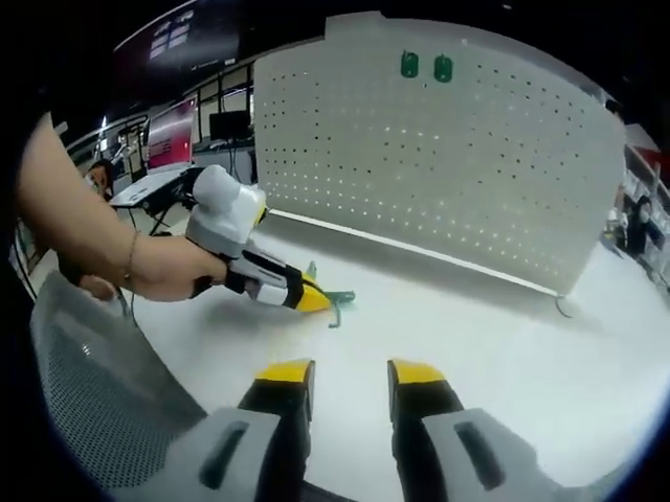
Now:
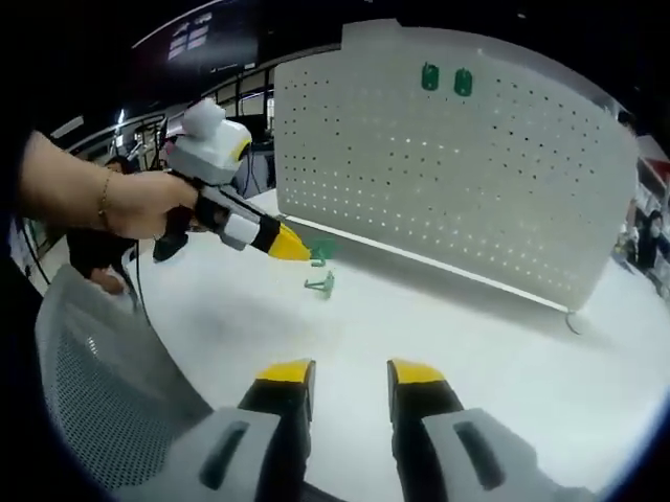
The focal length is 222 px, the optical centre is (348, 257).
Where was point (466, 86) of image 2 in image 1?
[446, 72]
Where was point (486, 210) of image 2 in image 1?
[469, 195]
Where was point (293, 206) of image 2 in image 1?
[275, 199]
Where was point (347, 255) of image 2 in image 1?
[330, 246]
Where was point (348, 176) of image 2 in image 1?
[328, 166]
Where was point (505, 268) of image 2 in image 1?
[490, 252]
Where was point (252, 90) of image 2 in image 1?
[235, 86]
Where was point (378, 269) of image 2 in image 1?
[362, 258]
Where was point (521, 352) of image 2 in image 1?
[511, 336]
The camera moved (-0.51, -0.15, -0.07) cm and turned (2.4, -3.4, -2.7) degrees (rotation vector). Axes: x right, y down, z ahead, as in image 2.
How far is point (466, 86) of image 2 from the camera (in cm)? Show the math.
Same point in image 1: (446, 72)
Lens distortion: too large to triangulate
Estimated depth ≈ 21.0 cm
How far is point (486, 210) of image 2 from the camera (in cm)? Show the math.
Same point in image 1: (469, 195)
Lens distortion: too large to triangulate
Estimated depth ≈ 28.9 cm
